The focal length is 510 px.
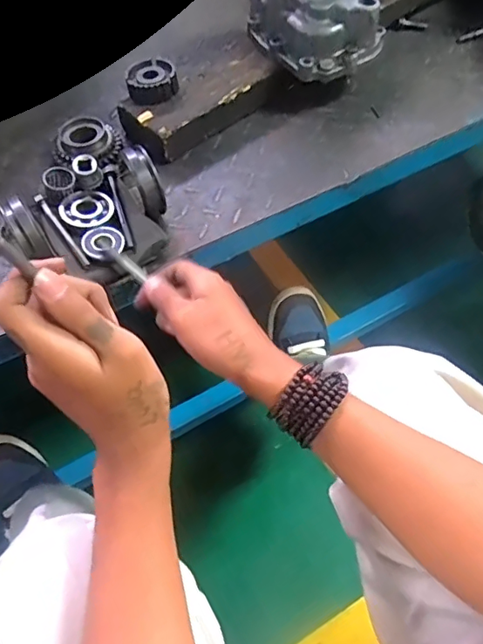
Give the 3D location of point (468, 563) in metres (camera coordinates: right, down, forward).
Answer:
(0.149, 0.159, 0.337)

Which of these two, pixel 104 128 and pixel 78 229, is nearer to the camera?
pixel 78 229

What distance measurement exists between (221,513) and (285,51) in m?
0.893

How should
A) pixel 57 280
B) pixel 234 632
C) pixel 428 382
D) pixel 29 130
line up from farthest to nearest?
pixel 234 632
pixel 29 130
pixel 428 382
pixel 57 280

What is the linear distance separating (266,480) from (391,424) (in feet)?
2.653

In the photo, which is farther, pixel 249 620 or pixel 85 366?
pixel 249 620

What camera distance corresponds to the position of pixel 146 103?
579 millimetres

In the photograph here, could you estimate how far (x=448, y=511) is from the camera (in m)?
0.346

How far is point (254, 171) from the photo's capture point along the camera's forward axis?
1.887 ft

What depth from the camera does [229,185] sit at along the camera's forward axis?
1.851ft

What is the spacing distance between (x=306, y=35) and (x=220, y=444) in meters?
0.838

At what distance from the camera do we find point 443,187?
5.416ft

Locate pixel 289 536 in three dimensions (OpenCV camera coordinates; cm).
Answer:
(10.3, 45.6, 109.3)

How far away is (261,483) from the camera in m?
1.133

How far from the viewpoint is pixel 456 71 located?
657mm

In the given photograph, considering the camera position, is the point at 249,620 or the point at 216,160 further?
the point at 249,620

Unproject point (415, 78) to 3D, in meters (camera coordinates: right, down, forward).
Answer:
(0.222, -0.312, 0.656)

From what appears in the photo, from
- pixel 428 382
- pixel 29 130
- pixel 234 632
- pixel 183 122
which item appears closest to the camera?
pixel 428 382

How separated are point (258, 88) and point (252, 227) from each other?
18.8cm

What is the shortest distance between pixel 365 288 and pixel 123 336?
1.225 meters

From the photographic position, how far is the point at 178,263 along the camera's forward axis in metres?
0.460

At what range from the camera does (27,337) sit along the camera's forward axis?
0.298 metres

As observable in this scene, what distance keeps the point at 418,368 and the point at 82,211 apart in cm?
35.0
